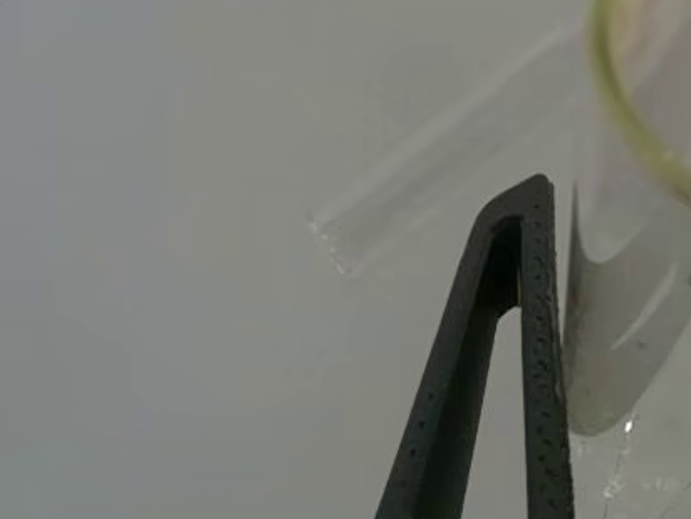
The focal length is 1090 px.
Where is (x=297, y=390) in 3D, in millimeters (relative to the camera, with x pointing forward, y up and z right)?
(462, -54, -17)

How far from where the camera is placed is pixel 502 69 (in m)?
0.45

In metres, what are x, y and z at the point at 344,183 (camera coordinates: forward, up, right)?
(0.466, 0.032, 0.002)

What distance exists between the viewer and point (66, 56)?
52.0 centimetres

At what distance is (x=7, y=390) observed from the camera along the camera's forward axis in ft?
1.66

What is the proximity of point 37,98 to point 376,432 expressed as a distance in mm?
220

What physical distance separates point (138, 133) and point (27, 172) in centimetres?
5.5

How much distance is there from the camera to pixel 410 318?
1.471 ft

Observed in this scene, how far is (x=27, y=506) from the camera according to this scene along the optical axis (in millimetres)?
498

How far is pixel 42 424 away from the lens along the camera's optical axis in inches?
19.68

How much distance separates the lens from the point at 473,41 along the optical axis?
45.4 centimetres

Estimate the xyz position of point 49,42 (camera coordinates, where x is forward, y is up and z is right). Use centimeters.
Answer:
(52.4, 9.8, -13.0)

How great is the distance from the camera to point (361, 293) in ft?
1.50

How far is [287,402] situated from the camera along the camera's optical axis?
463 mm
